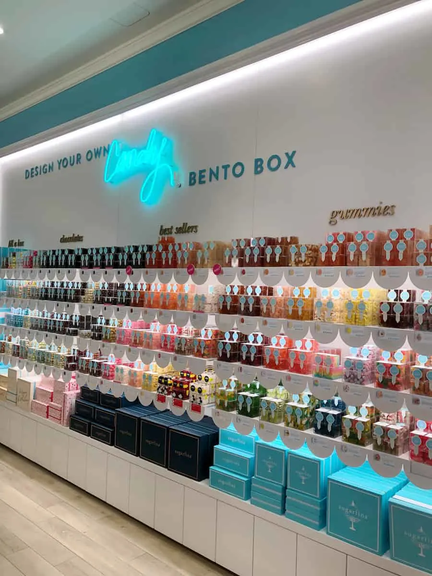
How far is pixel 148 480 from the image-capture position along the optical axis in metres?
3.58

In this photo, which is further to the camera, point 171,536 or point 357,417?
point 171,536

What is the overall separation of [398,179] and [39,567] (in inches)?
128

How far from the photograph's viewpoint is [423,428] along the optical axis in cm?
229

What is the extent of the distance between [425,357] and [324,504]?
1.04 metres

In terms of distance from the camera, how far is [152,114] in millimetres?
4129

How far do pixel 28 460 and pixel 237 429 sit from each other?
305 centimetres

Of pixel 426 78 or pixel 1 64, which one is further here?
pixel 1 64

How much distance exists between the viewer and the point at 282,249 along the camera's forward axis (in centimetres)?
278

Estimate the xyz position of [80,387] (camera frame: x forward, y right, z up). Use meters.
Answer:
(4.61, -1.31, -0.97)

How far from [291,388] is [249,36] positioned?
232 cm

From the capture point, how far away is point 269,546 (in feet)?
9.20

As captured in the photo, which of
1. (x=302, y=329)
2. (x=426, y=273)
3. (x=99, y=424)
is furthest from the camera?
(x=99, y=424)

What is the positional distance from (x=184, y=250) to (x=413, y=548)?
2.18 meters

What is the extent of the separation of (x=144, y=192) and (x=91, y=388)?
5.80 ft

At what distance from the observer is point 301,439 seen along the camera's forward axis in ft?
8.62

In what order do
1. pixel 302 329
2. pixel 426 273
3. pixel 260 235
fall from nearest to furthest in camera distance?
pixel 426 273, pixel 302 329, pixel 260 235

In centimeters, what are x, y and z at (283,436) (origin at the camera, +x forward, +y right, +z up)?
(271, 39, -85)

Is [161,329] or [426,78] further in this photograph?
[161,329]

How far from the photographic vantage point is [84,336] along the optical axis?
420cm

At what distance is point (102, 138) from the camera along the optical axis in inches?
183

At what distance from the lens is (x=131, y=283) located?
3.87 m

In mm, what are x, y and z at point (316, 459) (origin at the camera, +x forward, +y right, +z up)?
(2682, 569, -968)
